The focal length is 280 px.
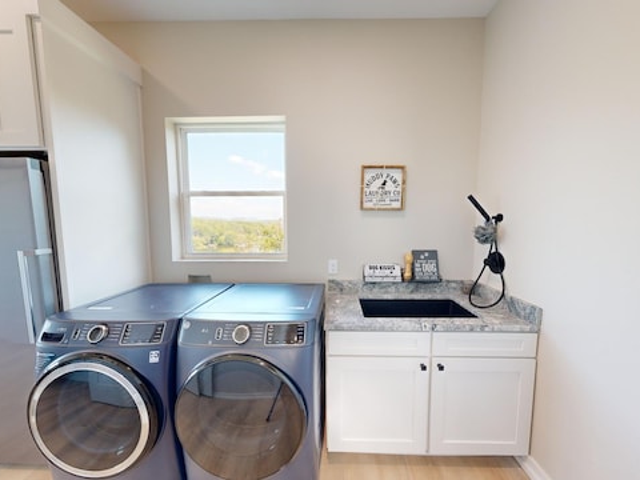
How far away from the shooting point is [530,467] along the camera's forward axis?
1478mm

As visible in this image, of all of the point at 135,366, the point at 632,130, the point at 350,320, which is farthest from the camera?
the point at 350,320

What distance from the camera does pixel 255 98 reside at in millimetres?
2053

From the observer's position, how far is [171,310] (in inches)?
59.2

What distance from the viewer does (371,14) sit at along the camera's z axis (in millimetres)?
1875

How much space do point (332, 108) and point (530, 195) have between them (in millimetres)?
1386

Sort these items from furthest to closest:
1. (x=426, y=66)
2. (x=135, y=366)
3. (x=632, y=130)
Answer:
1. (x=426, y=66)
2. (x=135, y=366)
3. (x=632, y=130)

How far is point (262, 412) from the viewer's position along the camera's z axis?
4.23 ft

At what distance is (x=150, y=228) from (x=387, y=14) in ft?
7.60

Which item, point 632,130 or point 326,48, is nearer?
point 632,130

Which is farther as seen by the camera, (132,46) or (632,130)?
(132,46)

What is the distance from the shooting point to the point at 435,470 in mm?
1551

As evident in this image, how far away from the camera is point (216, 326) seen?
1314mm

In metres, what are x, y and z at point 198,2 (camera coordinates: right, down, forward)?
(-0.78, -1.54, 1.84)

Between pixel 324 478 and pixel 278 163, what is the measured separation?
2.08 metres

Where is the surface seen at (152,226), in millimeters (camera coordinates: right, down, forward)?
(-1288, -110, 2225)

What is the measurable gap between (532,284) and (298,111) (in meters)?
1.87

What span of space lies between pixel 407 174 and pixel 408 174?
1 cm

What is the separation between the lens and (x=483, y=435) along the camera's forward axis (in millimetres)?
1508

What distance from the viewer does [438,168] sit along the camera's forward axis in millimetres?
2012

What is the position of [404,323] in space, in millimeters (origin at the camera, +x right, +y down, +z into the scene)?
(473, 457, 1504)

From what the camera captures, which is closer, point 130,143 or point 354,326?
point 354,326

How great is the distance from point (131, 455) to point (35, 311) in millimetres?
885
